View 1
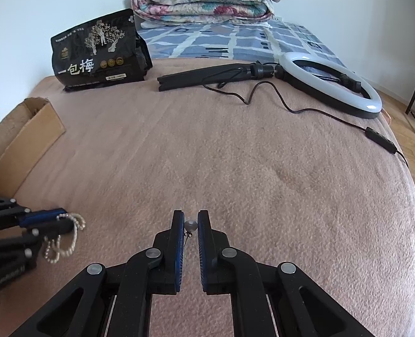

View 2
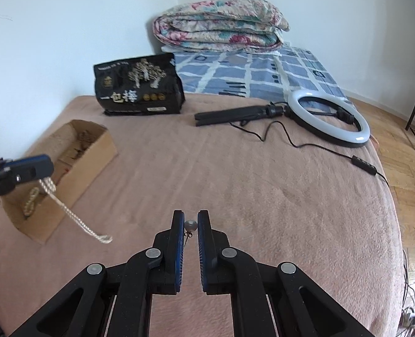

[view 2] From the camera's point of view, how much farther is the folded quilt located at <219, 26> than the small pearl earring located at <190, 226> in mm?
670 mm
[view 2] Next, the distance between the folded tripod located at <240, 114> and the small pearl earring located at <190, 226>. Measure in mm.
325 mm
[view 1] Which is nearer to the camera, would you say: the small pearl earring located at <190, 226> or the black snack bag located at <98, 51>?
The small pearl earring
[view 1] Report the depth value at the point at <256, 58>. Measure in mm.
407 mm
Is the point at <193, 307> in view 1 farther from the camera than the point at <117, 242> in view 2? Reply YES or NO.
NO
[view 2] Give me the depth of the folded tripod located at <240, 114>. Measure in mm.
405 mm
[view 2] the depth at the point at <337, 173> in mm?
301 mm
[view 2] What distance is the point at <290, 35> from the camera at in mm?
1056 mm
